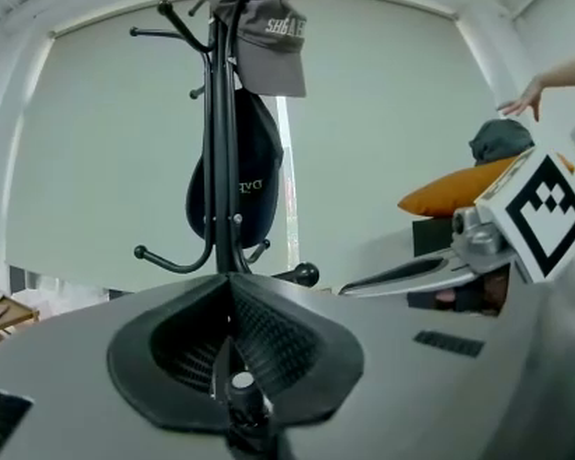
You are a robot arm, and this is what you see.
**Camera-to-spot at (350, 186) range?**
95.8 cm.

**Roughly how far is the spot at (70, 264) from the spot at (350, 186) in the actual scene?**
142.9 cm.

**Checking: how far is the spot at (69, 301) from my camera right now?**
80.7 cm.

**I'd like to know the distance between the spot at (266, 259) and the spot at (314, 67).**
98.9 cm.

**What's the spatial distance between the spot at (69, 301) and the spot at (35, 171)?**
80.8 cm.

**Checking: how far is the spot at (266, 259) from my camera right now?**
90.4 cm.

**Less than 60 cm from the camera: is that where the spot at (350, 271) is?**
No.

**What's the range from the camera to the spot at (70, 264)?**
73.5 cm.

